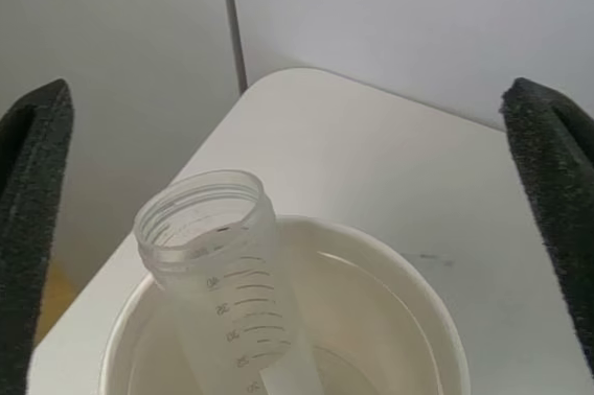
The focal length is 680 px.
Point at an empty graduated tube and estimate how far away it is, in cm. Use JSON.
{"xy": [220, 282], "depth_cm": 18.9}
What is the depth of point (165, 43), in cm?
44.4
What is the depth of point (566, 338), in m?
0.265
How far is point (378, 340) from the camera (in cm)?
19.8
